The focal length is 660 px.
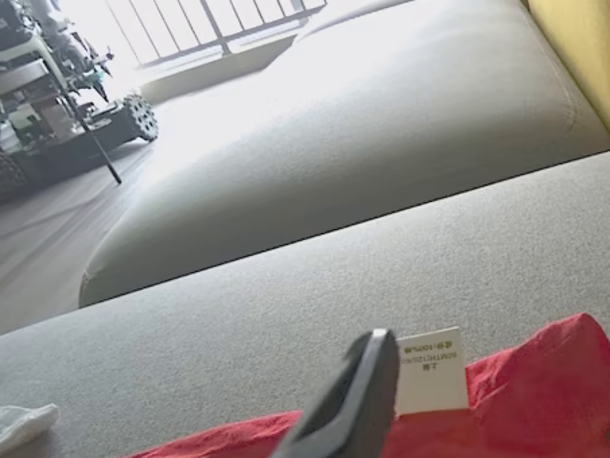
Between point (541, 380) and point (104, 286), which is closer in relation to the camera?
point (541, 380)

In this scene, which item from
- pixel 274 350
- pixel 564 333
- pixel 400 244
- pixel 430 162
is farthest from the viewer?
pixel 430 162

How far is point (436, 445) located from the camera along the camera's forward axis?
0.22 meters

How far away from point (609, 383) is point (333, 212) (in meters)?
0.49

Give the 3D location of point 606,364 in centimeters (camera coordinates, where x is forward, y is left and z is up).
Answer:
(19.7, -9.5, -4.3)

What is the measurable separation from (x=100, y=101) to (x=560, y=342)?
3478 mm

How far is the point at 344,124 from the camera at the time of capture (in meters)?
0.78

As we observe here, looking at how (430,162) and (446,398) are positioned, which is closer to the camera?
(446,398)

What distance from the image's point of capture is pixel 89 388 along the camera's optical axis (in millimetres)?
388

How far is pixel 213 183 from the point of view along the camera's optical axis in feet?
2.54

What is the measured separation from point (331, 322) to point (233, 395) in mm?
57

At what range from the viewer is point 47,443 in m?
0.35

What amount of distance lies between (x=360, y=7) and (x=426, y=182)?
1.32m

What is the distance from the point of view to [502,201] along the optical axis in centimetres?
40.3

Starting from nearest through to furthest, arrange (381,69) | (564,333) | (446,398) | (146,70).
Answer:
(564,333) < (446,398) < (381,69) < (146,70)

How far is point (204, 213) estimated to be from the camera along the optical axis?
73.1cm

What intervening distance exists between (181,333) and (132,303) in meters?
0.11

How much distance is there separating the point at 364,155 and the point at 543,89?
0.21 metres

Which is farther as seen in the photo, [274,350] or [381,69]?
[381,69]

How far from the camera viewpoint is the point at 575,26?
2.311 feet

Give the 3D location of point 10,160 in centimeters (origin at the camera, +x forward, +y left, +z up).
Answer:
(318.7, 114.0, 26.1)

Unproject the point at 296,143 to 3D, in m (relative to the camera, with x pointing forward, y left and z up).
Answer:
(0.776, 0.006, 0.093)

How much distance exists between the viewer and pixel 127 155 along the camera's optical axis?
10.405ft
